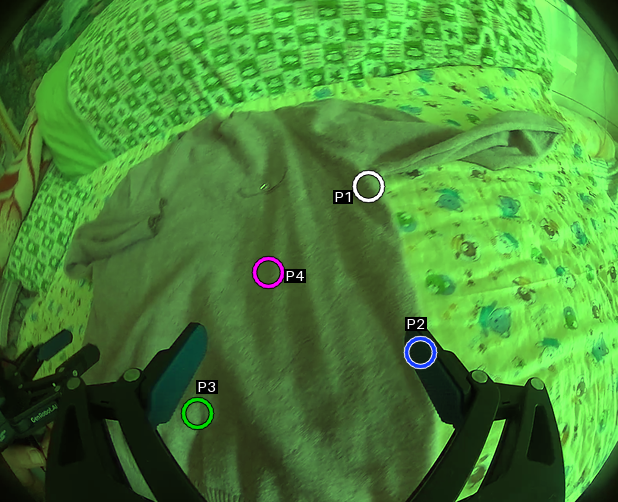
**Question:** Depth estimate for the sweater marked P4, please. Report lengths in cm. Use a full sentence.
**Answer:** Along the camera's viewing axis, the sweater marked P4 is 21.3 centimeters out.

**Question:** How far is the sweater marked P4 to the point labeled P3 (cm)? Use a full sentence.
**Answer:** The distance from the sweater marked P4 to the point labeled P3 is 14.3 centimeters.

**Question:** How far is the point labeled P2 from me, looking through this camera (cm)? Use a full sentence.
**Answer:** By my estimate, the point labeled P2 is 8.9 centimeters from the camera.

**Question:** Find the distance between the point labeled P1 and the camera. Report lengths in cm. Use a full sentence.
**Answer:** The point labeled P1 has a depth from the camera of 22.3 centimeters.

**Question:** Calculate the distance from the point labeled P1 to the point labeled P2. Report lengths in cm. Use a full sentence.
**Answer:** Taking depth into account, the point labeled P1 and the point labeled P2 are 17.0 centimeters apart.

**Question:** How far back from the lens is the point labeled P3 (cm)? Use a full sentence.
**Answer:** The z-distance from the camera to the point labeled P3 is 15.4 centimeters.

